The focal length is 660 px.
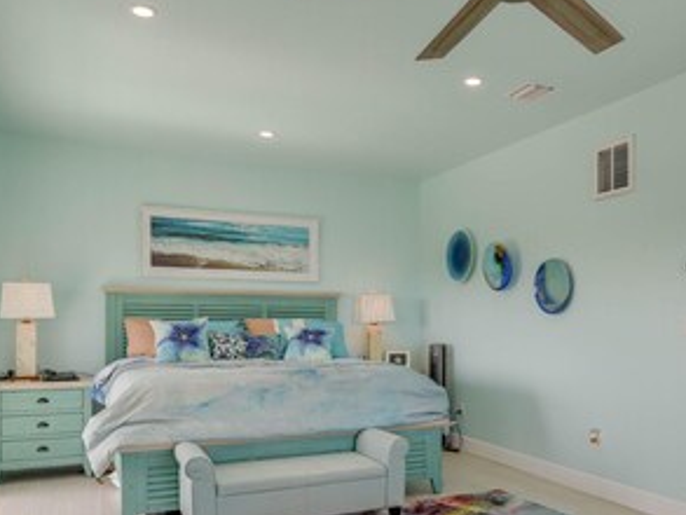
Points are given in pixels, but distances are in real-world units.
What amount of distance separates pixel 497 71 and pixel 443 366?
117 inches

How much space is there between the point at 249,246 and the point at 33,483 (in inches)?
99.0

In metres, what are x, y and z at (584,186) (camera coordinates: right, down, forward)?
(1.70, -0.50, 4.50)

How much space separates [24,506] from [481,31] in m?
3.87

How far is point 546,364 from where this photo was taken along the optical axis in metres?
4.77

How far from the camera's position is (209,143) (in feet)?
18.5

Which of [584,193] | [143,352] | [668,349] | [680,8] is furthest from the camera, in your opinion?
[143,352]

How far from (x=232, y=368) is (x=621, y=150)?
286 centimetres

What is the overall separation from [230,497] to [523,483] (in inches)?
86.6

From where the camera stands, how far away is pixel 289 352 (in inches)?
216

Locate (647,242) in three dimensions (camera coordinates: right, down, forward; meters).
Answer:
(1.89, -0.09, 3.91)

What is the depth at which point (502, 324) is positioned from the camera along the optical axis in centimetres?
534

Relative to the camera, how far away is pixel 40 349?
5563mm

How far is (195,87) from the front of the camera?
14.2 feet

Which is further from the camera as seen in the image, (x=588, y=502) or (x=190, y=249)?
(x=190, y=249)

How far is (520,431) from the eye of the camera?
16.4 feet

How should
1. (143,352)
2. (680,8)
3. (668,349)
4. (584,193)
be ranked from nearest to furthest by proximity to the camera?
(680,8) < (668,349) < (584,193) < (143,352)

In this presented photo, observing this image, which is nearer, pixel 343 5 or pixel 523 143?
pixel 343 5

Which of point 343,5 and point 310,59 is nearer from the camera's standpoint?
point 343,5

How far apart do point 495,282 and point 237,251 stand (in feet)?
7.66

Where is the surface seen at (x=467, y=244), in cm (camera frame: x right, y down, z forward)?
(113, -11, 586)

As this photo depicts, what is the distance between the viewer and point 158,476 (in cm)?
370

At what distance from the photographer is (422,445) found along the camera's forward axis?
4.32m
